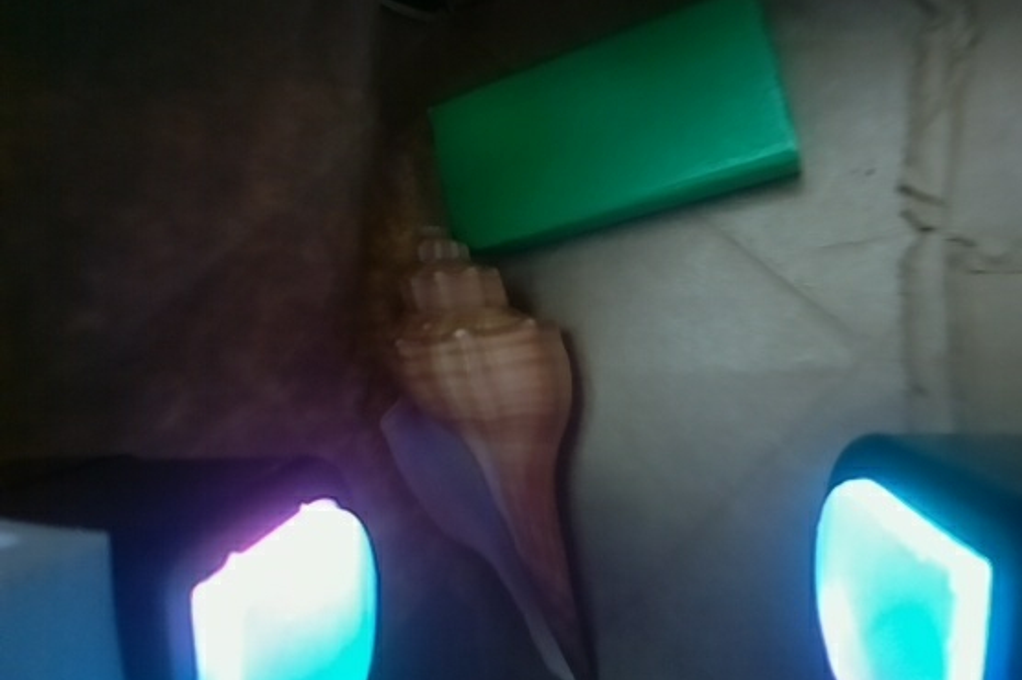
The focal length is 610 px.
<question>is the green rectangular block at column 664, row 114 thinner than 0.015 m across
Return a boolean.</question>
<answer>false</answer>
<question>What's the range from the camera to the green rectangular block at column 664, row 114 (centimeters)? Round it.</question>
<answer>roughly 10 cm</answer>
